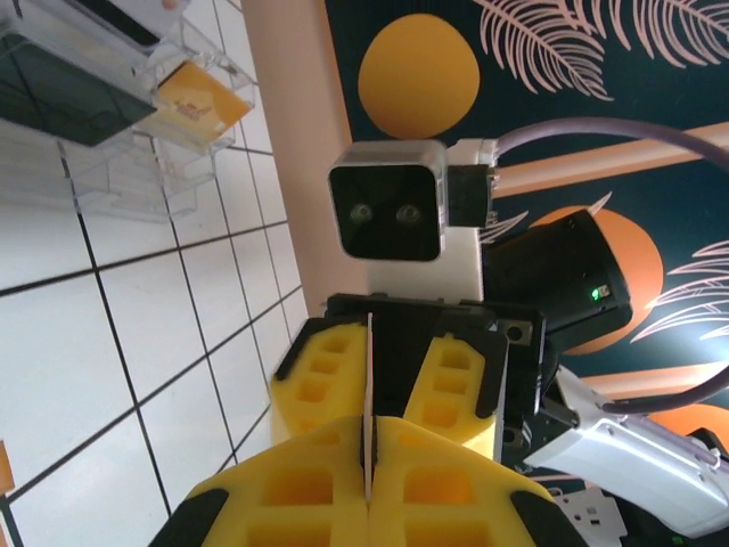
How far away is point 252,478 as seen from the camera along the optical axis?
67 mm

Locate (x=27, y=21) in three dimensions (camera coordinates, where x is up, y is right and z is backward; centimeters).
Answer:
(11.1, -14.6, -19.6)

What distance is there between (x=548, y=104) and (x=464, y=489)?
69.4cm

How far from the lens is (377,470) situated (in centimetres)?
6.9

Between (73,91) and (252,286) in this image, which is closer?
(73,91)

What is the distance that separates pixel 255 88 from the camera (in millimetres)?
644

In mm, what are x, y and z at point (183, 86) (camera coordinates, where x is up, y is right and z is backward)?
(123, -116, -290)

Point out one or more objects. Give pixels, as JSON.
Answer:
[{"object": "clear plastic tray", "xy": [121, 187]}]

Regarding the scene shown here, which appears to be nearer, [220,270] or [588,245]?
[588,245]

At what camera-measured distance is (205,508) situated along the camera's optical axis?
0.060 m

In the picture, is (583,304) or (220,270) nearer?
(583,304)

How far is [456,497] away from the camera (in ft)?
0.235

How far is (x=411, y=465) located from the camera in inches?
2.81

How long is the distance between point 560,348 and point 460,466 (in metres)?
0.217

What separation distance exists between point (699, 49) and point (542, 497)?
0.770 metres

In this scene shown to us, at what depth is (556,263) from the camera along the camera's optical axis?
9.26 inches

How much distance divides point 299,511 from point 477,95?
69.8cm

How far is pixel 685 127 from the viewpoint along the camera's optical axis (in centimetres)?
62.3
